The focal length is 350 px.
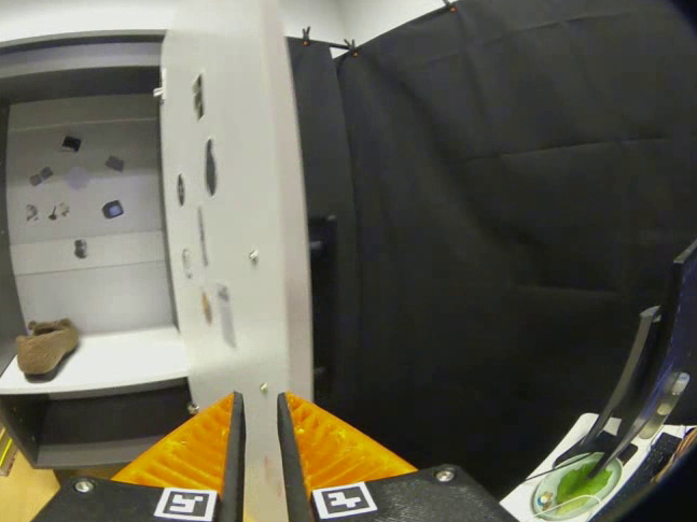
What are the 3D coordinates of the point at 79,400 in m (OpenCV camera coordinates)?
(-0.535, 0.356, 0.526)

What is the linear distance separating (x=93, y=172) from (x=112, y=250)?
0.198 metres

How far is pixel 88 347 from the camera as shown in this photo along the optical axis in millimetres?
488

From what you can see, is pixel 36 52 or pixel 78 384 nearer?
pixel 36 52

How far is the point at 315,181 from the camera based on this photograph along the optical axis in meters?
0.933

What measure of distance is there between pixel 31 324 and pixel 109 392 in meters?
0.253

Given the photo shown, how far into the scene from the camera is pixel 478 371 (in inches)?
34.58

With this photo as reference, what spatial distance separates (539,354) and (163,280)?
91.8 centimetres

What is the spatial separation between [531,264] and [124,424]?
948mm

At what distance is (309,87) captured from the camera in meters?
0.899

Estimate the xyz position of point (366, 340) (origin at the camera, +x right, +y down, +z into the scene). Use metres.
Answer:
(0.066, 0.283, 1.084)

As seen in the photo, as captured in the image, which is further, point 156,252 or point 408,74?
point 408,74

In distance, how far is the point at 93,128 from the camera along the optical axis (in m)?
0.547

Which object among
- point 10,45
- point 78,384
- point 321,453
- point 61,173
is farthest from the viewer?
point 61,173

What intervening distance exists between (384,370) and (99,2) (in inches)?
63.57

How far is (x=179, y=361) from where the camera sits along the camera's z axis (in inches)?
19.12

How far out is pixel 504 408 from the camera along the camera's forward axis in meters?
0.823

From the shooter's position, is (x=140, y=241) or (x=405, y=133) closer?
(x=140, y=241)

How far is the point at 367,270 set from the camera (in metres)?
1.056

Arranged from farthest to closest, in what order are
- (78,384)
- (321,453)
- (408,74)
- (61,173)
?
(408,74) > (61,173) > (78,384) > (321,453)

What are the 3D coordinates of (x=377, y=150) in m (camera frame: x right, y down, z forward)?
(0.100, -0.372, 1.007)

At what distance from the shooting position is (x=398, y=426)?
3.481 feet

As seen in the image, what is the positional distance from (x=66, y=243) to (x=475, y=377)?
106.3cm
